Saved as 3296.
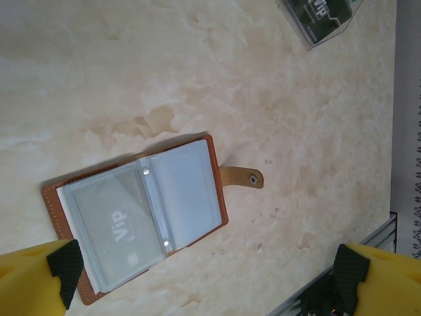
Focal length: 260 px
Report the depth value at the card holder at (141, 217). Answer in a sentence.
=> I'd estimate 223 mm.
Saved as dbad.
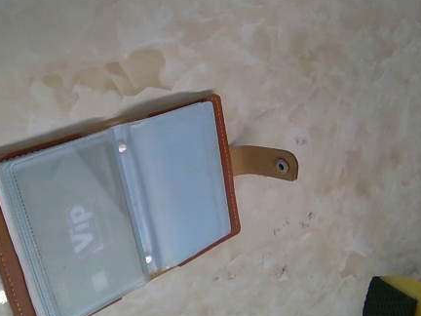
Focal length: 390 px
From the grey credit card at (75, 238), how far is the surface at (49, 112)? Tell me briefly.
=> approx 68 mm
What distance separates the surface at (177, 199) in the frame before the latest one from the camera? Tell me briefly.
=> 243 mm from the camera.
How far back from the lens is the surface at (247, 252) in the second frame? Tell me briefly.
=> Roughly 302 mm.
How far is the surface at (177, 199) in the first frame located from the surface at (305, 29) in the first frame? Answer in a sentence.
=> It comes to 285 mm.
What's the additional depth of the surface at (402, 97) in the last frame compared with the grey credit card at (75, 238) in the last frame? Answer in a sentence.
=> It's 238 mm farther away.
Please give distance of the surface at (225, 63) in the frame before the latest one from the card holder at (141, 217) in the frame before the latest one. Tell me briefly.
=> Around 181 mm.
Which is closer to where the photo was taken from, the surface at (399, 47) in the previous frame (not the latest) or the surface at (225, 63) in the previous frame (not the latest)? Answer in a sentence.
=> The surface at (225, 63) in the previous frame (not the latest) is closer to the camera.
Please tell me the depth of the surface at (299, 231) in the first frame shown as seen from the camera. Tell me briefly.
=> Around 390 mm.
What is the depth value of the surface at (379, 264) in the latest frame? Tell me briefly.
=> Estimated at 445 mm.
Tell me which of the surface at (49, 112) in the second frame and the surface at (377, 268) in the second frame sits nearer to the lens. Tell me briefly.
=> the surface at (49, 112) in the second frame
